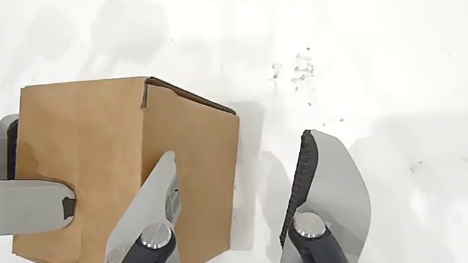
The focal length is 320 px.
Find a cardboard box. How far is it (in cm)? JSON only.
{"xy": [94, 137], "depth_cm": 13.4}
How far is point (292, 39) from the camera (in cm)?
18.1
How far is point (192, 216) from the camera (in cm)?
15.5
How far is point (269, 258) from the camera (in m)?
0.183
